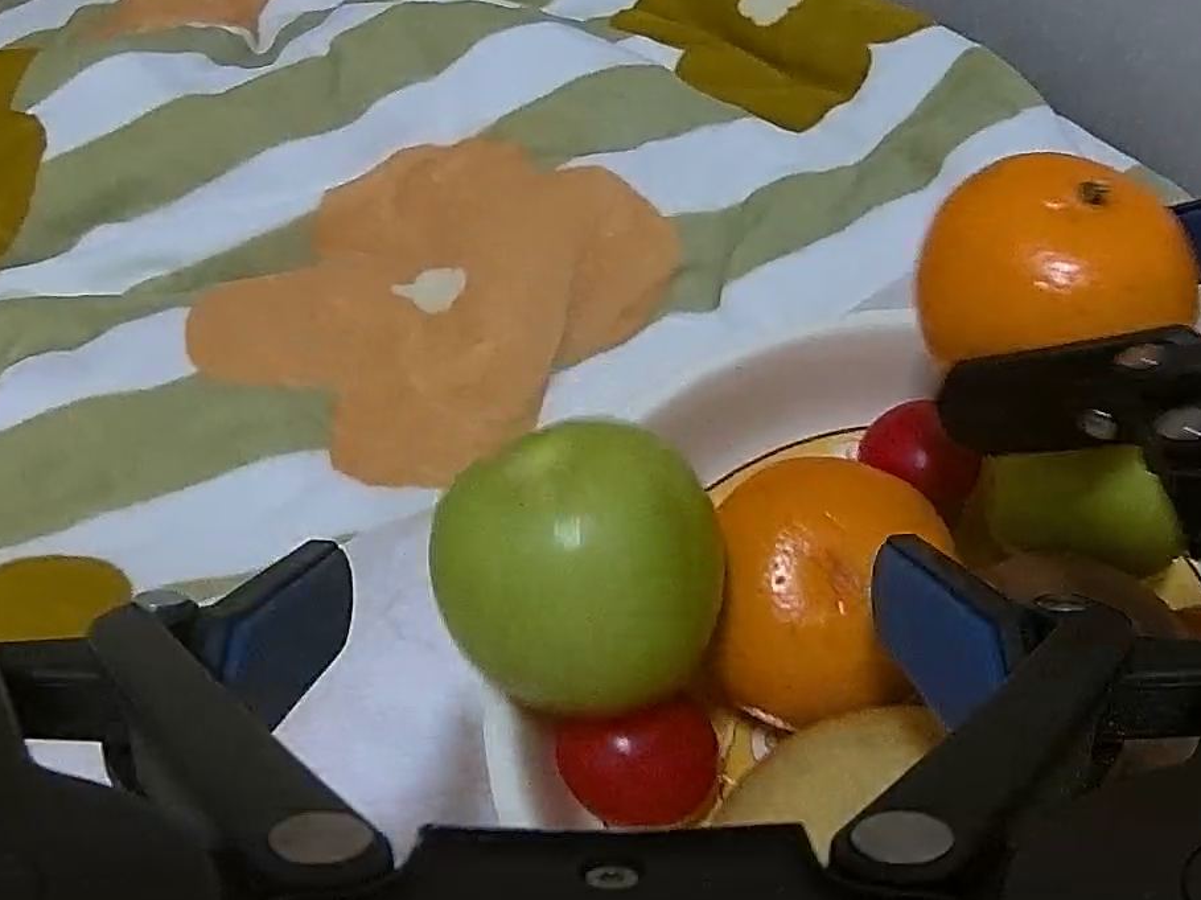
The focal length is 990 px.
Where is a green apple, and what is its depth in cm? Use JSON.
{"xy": [579, 543], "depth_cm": 16.2}
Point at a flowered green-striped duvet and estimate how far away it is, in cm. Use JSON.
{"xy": [168, 263], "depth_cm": 58.8}
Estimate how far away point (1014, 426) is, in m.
0.16
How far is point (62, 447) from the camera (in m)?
0.47
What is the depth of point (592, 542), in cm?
16.2
